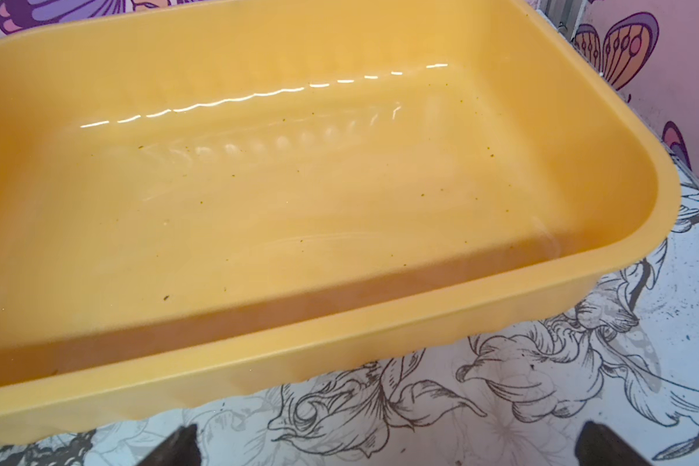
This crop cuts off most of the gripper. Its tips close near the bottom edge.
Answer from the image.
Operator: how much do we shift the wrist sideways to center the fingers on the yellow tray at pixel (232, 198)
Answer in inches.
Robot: 4.0 to the left
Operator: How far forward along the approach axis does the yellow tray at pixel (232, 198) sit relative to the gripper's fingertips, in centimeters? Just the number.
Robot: 16.9
